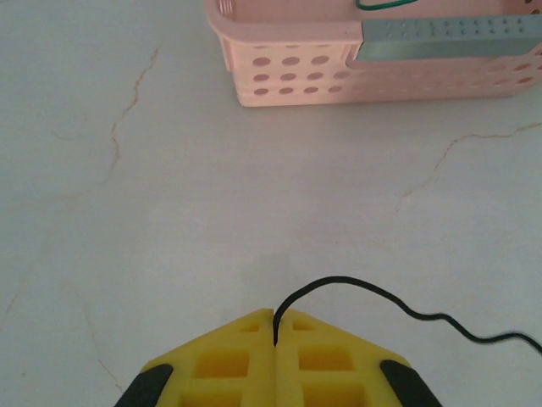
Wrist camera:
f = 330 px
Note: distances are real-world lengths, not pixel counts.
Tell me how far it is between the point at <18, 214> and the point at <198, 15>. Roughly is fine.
0.18 meters
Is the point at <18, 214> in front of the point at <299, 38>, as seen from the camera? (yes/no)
no
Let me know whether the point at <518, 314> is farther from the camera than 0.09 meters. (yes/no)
yes
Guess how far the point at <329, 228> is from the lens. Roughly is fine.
0.20 meters
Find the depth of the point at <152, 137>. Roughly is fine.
0.21 meters
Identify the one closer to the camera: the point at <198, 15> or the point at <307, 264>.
the point at <307, 264>
